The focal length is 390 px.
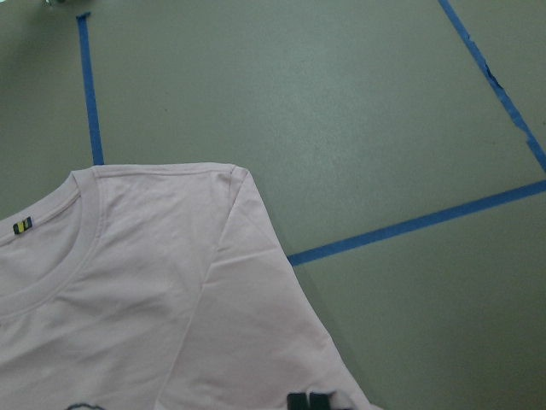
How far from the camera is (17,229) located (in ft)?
1.176

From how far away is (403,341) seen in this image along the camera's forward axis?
30.6cm

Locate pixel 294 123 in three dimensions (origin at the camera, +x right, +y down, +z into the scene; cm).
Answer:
(2.0, -7.9, 38.9)

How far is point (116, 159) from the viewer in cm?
38.3

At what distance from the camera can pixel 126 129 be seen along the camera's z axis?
396mm

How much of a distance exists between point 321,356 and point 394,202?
146mm

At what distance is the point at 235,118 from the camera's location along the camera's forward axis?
0.395 metres

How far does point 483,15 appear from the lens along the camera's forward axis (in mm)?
431

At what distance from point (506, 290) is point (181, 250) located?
0.887 ft

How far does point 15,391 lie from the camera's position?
304mm

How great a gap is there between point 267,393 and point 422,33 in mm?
388

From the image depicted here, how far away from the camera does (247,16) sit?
44.8 cm

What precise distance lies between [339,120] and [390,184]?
0.081 meters

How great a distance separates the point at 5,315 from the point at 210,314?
172 mm

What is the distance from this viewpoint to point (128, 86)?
417 mm

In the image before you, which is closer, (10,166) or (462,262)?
(462,262)

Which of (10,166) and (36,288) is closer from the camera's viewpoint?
(36,288)

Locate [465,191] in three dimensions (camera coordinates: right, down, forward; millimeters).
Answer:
(171, -11, 352)

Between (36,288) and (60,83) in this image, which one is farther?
(60,83)

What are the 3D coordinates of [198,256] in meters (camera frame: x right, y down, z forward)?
(-0.065, 0.046, 0.340)

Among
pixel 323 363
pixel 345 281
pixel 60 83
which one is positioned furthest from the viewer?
pixel 60 83

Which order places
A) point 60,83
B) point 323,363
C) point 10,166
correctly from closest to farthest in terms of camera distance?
point 323,363
point 10,166
point 60,83

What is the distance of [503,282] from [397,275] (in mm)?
85
